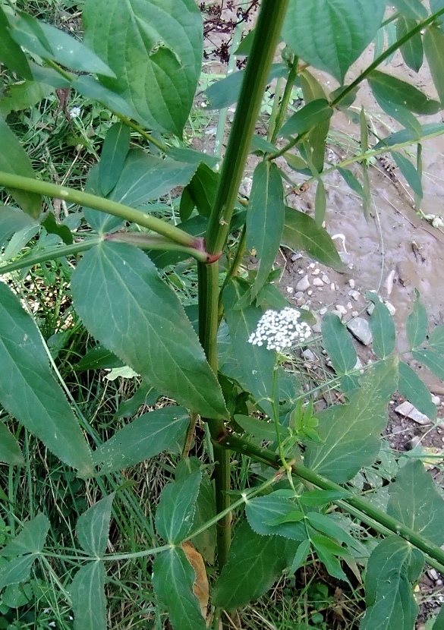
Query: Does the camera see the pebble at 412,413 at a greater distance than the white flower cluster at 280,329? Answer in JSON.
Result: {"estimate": true}
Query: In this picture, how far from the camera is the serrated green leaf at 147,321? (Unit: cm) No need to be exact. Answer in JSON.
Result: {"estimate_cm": 36}
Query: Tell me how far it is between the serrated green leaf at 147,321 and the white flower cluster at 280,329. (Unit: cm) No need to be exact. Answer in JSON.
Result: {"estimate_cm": 8}
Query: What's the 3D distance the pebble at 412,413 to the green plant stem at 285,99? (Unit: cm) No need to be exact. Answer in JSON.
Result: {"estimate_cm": 48}
